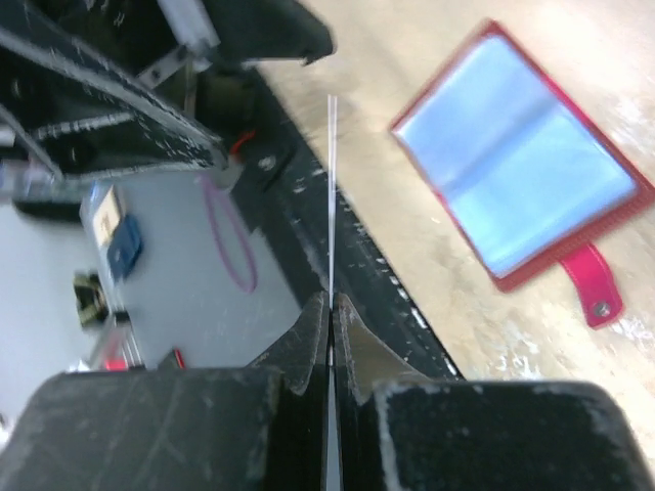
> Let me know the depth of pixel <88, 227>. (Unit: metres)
About 0.838 metres from the camera.
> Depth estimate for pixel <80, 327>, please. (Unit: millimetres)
Maybe 2360 millimetres.
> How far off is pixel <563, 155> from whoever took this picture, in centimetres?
It's 23.8 centimetres away.
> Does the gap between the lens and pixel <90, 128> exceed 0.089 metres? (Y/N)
Y.
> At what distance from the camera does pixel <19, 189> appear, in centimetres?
It's 73.4 centimetres away.
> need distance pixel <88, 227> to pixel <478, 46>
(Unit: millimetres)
Roughly 840 millimetres.
